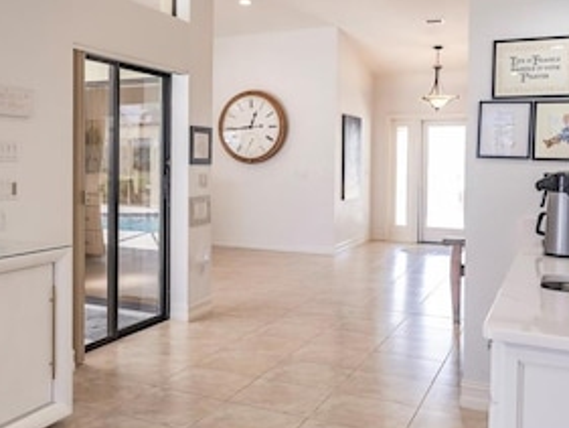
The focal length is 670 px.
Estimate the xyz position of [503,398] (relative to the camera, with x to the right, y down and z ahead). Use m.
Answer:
(0.49, 0.42, 1.66)

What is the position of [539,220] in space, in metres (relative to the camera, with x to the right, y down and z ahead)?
(1.15, 0.02, 3.37)

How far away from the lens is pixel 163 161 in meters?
5.18

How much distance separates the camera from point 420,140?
37.5 ft

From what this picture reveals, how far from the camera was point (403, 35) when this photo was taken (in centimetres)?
893

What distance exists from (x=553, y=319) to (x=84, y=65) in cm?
314

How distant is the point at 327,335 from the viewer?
5.05 metres

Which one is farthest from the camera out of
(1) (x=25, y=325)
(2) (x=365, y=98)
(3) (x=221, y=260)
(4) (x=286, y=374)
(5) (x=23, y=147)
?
(2) (x=365, y=98)

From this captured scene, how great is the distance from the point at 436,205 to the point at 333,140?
3159mm

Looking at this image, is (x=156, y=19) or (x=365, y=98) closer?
(x=156, y=19)

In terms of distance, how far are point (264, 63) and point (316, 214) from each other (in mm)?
2179

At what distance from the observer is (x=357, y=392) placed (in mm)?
3828

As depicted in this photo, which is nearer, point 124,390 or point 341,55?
point 124,390

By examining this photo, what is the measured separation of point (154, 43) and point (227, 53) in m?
4.73

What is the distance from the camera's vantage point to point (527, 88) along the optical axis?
3.69 m

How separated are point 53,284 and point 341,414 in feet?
5.14

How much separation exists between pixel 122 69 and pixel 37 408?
2.59 meters

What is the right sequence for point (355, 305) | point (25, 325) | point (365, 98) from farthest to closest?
point (365, 98)
point (355, 305)
point (25, 325)

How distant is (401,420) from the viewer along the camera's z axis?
11.4 ft

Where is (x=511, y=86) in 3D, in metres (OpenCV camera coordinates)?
(1.15, -0.67, 3.71)

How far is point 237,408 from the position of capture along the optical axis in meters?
3.47

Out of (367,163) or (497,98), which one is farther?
(367,163)

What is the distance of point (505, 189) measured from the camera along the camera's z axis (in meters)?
3.79
